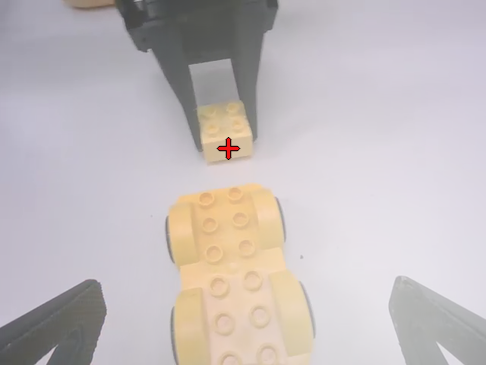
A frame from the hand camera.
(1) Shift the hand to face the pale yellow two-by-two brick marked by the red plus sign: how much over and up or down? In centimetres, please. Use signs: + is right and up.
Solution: -1.2, +0.9
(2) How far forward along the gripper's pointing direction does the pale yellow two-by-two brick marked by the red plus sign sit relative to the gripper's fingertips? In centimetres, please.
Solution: 11.8
